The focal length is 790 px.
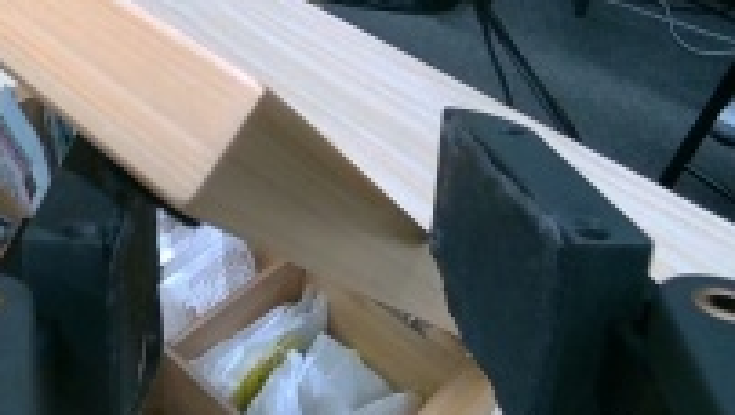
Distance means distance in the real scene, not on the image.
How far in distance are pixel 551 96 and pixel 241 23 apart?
1.232 meters

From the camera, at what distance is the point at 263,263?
1.007ft

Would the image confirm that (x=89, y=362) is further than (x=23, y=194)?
No

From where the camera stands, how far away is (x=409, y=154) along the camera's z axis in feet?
1.519

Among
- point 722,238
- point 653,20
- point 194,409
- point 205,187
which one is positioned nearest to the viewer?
point 205,187

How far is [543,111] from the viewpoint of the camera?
64.69 inches

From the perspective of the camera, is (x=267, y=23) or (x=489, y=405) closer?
(x=489, y=405)

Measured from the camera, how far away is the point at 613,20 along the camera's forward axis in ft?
6.471

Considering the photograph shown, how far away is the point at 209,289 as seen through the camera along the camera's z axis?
293 millimetres

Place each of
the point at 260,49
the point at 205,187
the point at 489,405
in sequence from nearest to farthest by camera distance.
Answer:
the point at 205,187, the point at 489,405, the point at 260,49

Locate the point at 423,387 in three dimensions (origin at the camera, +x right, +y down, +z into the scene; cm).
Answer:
(1.7, 6.0, 28.4)

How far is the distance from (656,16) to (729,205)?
672mm

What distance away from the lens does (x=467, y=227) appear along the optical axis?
95 millimetres

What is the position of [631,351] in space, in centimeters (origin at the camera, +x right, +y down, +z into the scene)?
(2.3, 1.2, 7.6)

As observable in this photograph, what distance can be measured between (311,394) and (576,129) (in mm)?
1443

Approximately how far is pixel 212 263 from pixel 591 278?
0.233 m

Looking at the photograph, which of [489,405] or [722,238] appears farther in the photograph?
[722,238]

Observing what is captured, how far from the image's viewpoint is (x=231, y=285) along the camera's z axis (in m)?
0.300

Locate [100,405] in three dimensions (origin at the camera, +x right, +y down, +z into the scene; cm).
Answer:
(-2.5, 1.9, 7.3)

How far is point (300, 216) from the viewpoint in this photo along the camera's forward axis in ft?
0.274

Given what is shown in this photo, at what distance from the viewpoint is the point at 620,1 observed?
205.4 centimetres

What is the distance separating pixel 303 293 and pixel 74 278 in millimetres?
231
